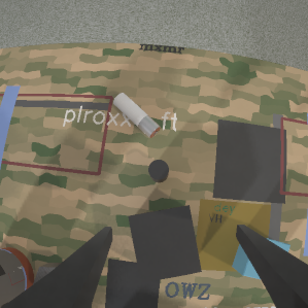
Weighing the cap seen at 159,170 against the block seen at 165,243 for camera distance, the nearer is the block.
The direct distance between the battery seen at 136,115 and the point at 297,200 works out to 17.6 cm.
The range from the camera to the point at 56,38 is 126.7 cm.
Comparing the point at 91,34 and the battery seen at 136,115, the smaller distance from the camera belongs to the battery seen at 136,115.
The range from the camera to the point at 280,48 is 120.0 cm.
